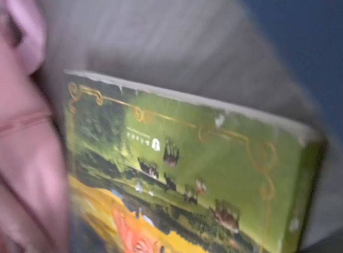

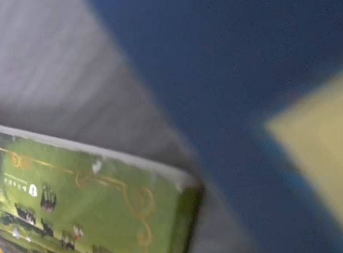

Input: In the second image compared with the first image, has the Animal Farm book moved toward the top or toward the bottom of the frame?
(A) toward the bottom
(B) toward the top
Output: A
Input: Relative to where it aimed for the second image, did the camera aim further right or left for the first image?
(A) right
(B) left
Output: B
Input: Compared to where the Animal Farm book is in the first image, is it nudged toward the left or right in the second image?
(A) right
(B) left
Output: B
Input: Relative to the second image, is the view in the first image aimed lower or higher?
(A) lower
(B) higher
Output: A
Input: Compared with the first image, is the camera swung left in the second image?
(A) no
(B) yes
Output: A
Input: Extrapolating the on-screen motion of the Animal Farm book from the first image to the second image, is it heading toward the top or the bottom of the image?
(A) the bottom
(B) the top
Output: A
